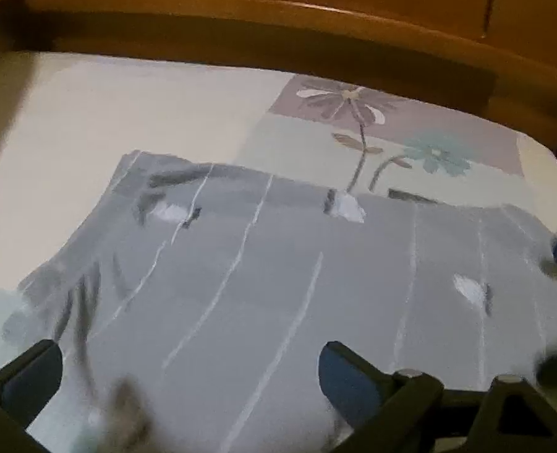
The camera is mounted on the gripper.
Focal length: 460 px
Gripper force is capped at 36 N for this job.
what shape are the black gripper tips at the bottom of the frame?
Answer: They have rounded ends.
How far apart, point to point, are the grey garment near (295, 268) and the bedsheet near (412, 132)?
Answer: about 20.9 cm
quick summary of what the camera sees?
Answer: A grey striped piece of fabric lies spread on a pale floral cover, with brown wood behind it and black gripper parts along the bottom edge.
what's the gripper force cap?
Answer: 36 N
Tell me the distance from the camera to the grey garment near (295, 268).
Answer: about 23.1 cm
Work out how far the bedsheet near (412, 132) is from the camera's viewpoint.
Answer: about 37.9 cm
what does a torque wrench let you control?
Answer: How tight a fastener gets
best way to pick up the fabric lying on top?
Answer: Pinch an edge, lift gently
